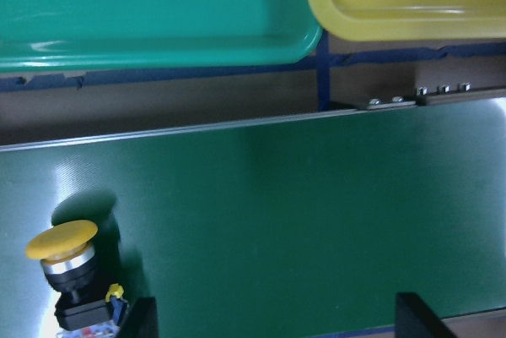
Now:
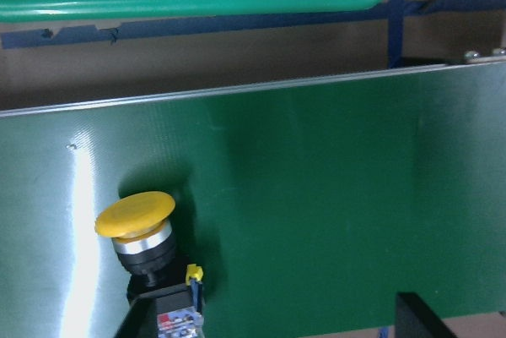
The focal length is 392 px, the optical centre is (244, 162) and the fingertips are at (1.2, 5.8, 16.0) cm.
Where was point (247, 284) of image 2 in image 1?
[168, 301]
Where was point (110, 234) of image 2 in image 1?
[36, 257]
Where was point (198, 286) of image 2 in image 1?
[123, 303]
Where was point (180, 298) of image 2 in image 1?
[100, 313]
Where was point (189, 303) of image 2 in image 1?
[108, 318]
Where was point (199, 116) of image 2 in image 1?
[123, 155]
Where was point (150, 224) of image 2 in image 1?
[71, 247]
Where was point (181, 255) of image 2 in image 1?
[104, 276]
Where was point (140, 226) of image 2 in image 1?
[61, 249]
